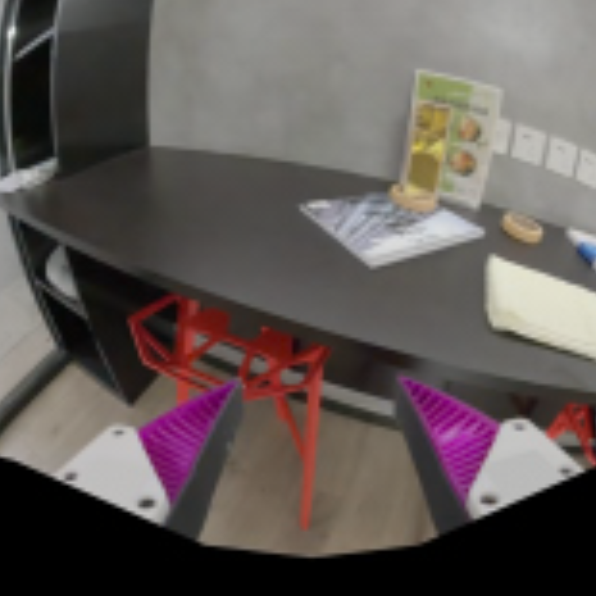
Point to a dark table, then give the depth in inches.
(228,221), 22.9in

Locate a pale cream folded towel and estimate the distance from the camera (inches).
(571,313), 14.8in

